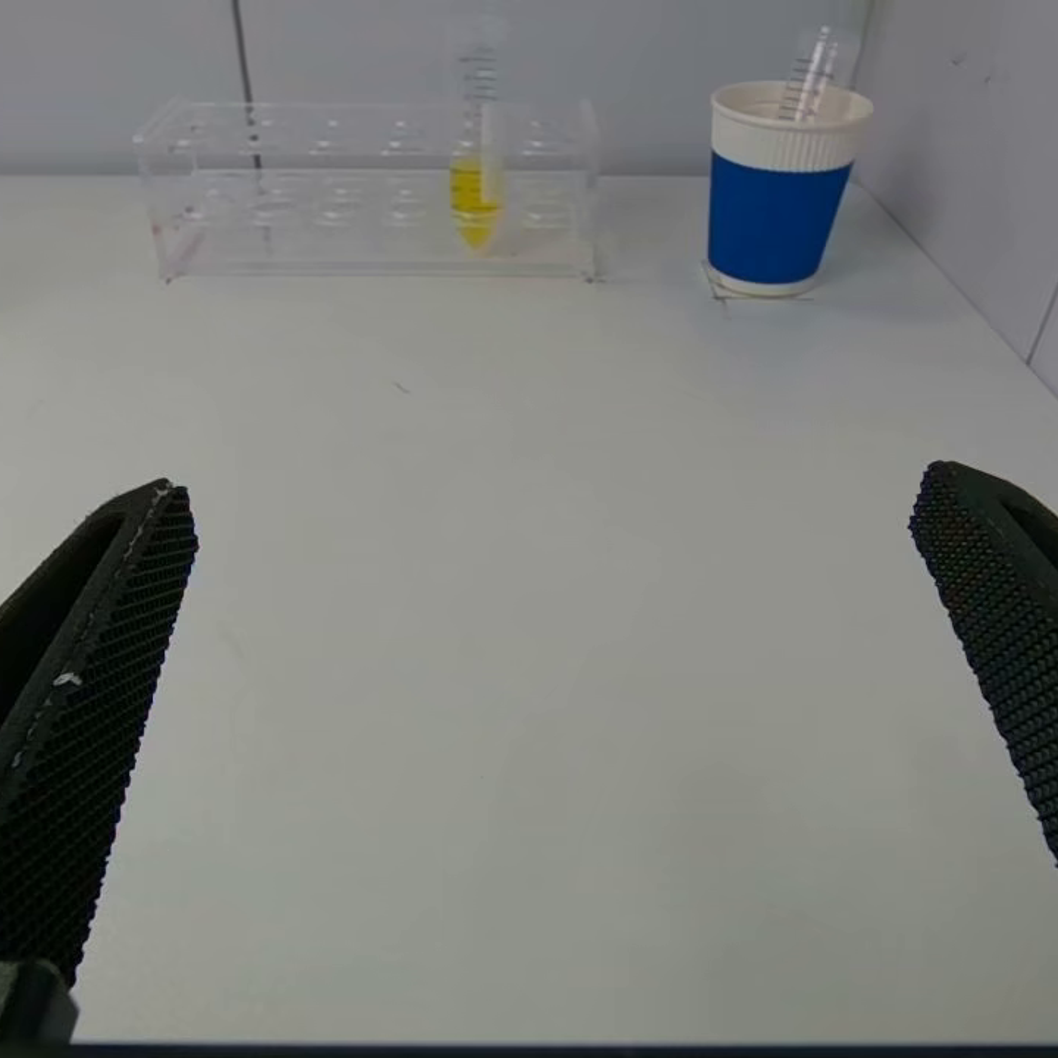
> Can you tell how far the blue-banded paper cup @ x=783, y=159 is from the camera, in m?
It's about 0.450 m away.
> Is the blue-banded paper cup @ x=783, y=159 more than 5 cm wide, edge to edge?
yes
